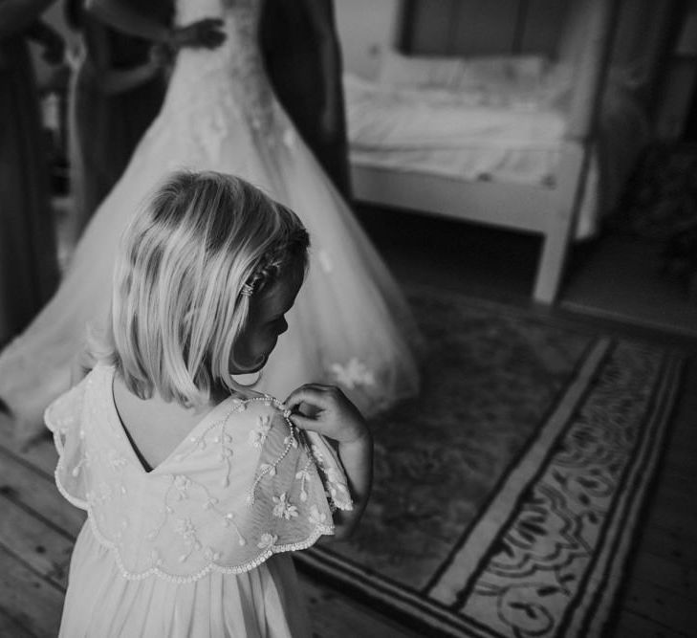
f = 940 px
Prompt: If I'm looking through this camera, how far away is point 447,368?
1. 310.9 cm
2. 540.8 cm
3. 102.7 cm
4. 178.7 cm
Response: 4.

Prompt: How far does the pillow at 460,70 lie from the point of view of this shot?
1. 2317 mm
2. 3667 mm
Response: 2.

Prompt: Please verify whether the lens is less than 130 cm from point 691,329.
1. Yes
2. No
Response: 2.

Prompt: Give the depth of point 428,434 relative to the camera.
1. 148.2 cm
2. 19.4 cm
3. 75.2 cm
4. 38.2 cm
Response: 1.

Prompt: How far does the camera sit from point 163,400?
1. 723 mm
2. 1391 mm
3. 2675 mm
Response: 1.

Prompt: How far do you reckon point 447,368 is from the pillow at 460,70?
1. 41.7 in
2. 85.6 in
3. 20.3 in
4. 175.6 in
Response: 2.

